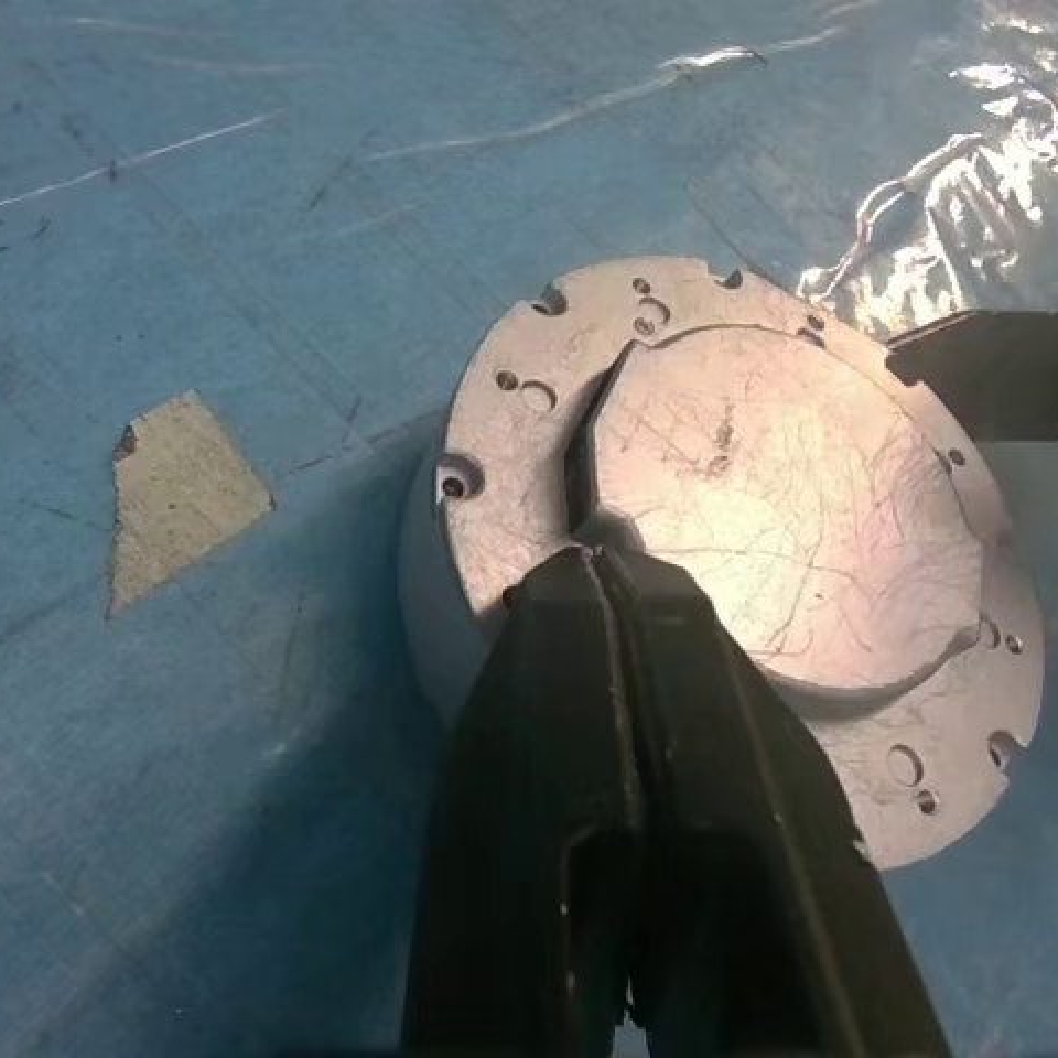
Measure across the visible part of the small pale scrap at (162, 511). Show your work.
Physical size ≈ 2.1 cm
Opposite edges: (119, 446), (194, 560)
Size in the image = sqrt((194 - 119)^2 + (560 - 446)^2) = 136 px
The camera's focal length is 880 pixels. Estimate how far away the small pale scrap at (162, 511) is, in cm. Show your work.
Distance = focal length * physical size / size in the image = 880 * 2.1 / 136 = 13.6 cm
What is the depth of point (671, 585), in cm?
9.1
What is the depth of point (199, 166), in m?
0.158
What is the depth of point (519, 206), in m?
0.187
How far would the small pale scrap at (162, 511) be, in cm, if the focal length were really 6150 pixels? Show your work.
Distance = focal length * physical size / size in the image = 6150 * 2.1 / 136 = 95.0 cm
